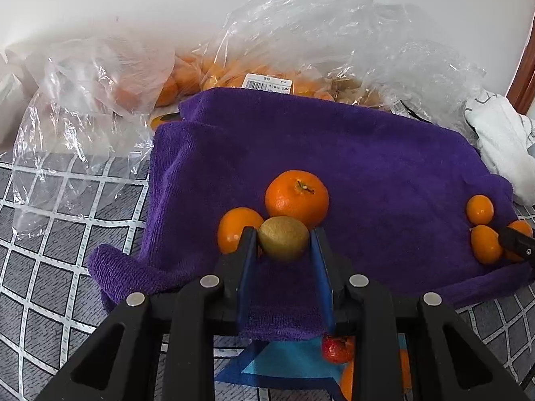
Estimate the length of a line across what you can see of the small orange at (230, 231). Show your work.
Real size ≈ 3.0 cm
Edge pixels: (217, 244), (253, 209)
Apparent size = √((253 − 217)² + (244 − 209)²) = 50 px
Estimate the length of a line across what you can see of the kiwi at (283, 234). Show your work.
Real size ≈ 2.2 cm
Edge pixels: (281, 216), (286, 261)
Apparent size = √((286 − 281)² + (261 − 216)²) = 45 px
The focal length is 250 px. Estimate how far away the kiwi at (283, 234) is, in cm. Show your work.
Distance = focal length × real size / apparent size = 250 × 2.2 / 45 = 12.2 cm
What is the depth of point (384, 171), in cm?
23.7
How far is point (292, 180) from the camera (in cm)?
15.7
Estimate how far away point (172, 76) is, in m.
0.272
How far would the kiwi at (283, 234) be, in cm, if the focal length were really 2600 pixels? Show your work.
Distance = focal length × real size / apparent size = 2600 × 2.2 / 45 = 127.1 cm
